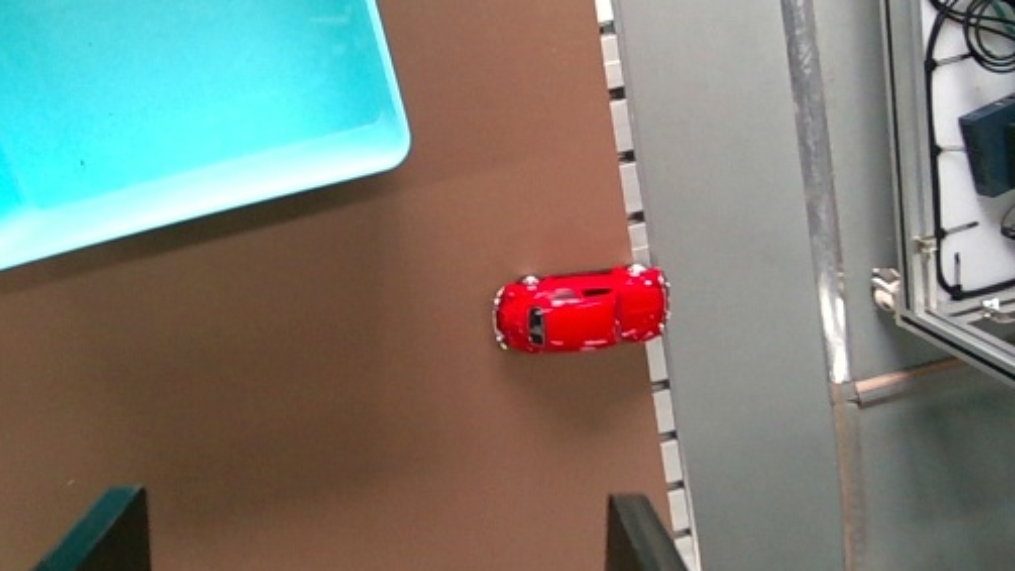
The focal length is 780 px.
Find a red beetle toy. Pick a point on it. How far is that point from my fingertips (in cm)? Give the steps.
Where the fingertips would meet: pixel (385, 508), depth ≈ 16.4 cm
Red beetle toy: pixel (600, 309), depth ≈ 47.3 cm
Forward = object depth - fingertip depth = 47.3 - 16.4 = 30.9 cm
Right of the fingertips ≈ 11.0 cm
Down from the fingertips ≈ -0.8 cm
Distance = √(forward² + right² + down²) = √(30.9² + 11.0² + (-0.8)²) = 32.8 cm
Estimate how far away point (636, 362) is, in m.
0.522
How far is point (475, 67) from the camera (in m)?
0.464
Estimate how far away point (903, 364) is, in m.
1.399
